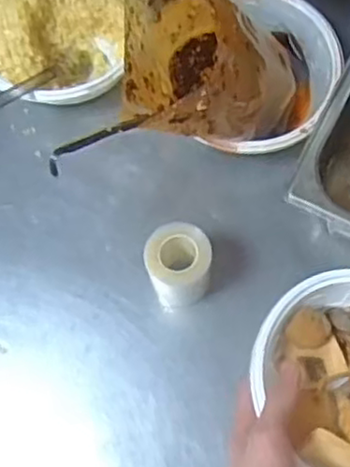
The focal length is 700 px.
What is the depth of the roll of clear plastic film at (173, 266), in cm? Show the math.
Opposite edges: (176, 221), (176, 309)
True size ≈ 7.4 cm
Size in pixels = 309 - 221 = 88 px
Distance from the camera = focal length × true size / size in pixels = 700 × 7.4 / 88 = 58.9 cm
